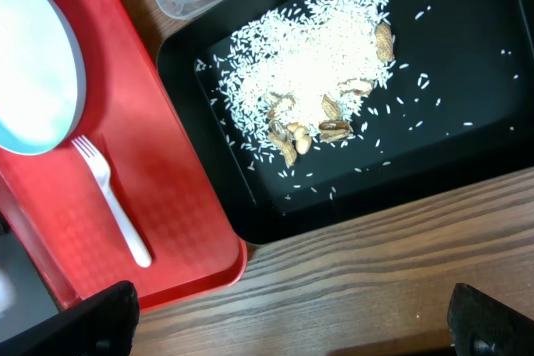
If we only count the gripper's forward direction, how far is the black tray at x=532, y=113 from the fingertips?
16.1cm
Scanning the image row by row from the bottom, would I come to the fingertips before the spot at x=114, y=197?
yes
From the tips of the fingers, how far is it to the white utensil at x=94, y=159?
33.4cm
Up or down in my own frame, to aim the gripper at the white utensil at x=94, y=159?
down
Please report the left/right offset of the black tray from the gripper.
right by 17.2cm
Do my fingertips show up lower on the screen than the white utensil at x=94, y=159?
yes
